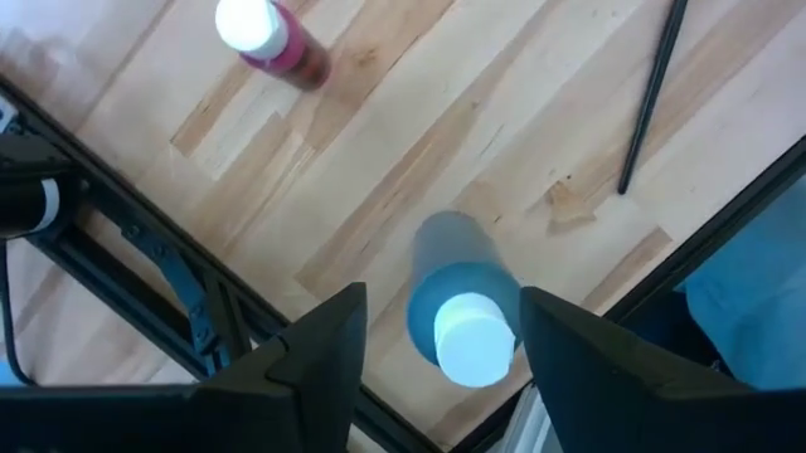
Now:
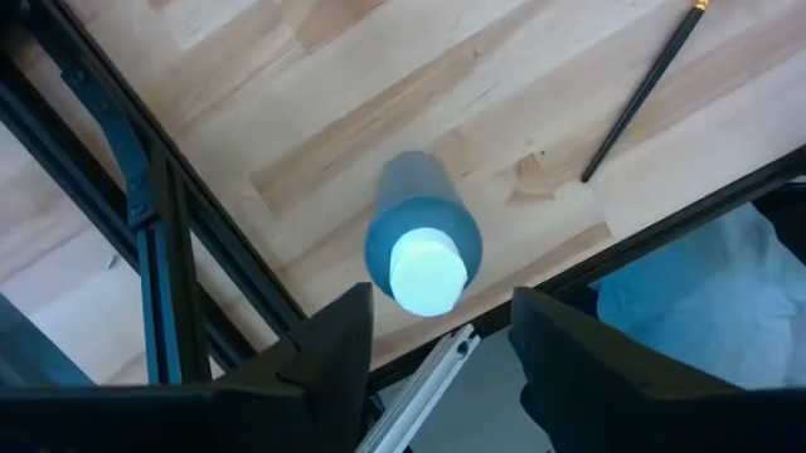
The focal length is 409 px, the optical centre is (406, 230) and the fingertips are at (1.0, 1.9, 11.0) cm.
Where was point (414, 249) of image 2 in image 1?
[454, 319]
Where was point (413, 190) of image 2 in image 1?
[444, 256]
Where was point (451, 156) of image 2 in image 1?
[479, 205]
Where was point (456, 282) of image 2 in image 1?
[505, 343]
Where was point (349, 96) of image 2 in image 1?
[367, 178]
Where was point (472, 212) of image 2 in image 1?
[510, 260]
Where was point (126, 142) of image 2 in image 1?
[182, 277]
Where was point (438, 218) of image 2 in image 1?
[473, 280]
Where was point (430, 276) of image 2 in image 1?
[476, 343]
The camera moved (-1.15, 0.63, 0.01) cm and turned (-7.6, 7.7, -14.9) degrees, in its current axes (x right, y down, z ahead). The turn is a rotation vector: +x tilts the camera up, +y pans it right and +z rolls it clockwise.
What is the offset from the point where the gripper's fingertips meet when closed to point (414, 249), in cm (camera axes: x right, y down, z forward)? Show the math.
Same point in image 1: (454, 319)
Lens distortion: small
Corrected for the turn = (454, 319) rotated by (7.6, -7.7, 14.9) degrees = (382, 266)
Parallax in x = 382 - 414 = -32 px
Pixels from centre = 382 - 406 = -24 px
Depth = (focal length × move right - pixels from centre × move ahead) / parallax = (409 × (-1.15) - (-24) × 0.01) / (-32) = (-470.35 - (-0.24)) / (-32) = -470.11 / (-32) = 14.7 cm
Right of the camera = (x - centre x) × depth / focal length = (414 - 406) × 14.7 / 409 = 0.3 cm
Down from the camera = (y - centre y) × depth / focal length = (249 - 230) × 14.7 / 409 = 0.7 cm
Offset = (right, down, depth) - fingertips = (0.3, 0.7, 14.7) - (1.0, 1.9, 11.0) = (-0.7, -1.2, 3.7) cm
Between the fingers? no
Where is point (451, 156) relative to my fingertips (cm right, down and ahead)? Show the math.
Same point in image 1: (479, 205)
Lens distortion: small
Corrected for the turn = (479, 205) rotated by (7.6, -7.7, 14.9) degrees = (435, 164)
Parallax in x = 435 - 451 = -16 px
Pixels from centre = 435 - 406 = 29 px
Depth = (focal length × move right - pixels from centre × move ahead) / parallax = (409 × (-1.15) - 29 × 0.01) / (-16) = (-470.35 - 0.29) / (-16) = -470.64 / (-16) = 29.4 cm
Right of the camera = (x - centre x) × depth / focal length = (451 - 406) × 29.4 / 409 = 3.2 cm
Down from the camera = (y - centre y) × depth / focal length = (156 - 230) × 29.4 / 409 = -5.3 cm
Offset = (right, down, depth) - fingertips = (3.2, -5.3, 29.4) - (1.0, 1.9, 11.0) = (2.2, -7.2, 18.4) cm
Between the fingers? no
